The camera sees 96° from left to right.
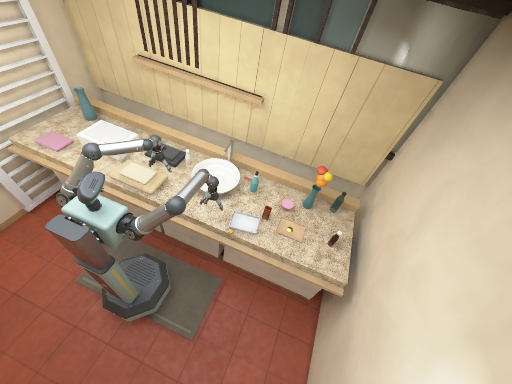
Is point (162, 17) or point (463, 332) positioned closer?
point (463, 332)

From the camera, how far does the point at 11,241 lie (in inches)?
91.21

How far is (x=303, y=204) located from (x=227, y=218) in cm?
68.1

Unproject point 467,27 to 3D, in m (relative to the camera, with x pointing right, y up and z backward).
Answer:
(1.237, 0.962, -1.341)

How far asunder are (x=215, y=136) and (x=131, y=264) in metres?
1.569

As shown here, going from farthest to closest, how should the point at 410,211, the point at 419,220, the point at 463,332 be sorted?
the point at 410,211 > the point at 419,220 > the point at 463,332

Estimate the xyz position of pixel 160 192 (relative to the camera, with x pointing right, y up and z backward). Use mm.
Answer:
(-794, -4, -1907)

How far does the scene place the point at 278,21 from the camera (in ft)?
5.483

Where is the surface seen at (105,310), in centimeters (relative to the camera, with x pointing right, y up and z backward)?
(-135.3, -106.5, -206.1)

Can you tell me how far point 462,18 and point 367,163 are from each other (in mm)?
1104

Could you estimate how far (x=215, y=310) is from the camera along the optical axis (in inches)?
86.43

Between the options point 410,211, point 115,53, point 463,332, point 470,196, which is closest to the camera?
point 463,332

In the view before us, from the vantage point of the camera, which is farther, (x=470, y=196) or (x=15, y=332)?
(x=15, y=332)

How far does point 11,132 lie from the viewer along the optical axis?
2.134 meters

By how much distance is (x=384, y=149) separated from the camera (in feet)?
6.503

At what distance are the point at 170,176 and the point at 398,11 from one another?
78.61 inches

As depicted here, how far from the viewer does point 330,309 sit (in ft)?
6.800

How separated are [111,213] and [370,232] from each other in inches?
73.01

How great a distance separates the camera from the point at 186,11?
180.3 centimetres

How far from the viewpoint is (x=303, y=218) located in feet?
6.426

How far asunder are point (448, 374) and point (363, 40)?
1.827 m

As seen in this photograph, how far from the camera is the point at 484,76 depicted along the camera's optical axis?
1233 mm

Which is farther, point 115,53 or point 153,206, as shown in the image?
point 115,53
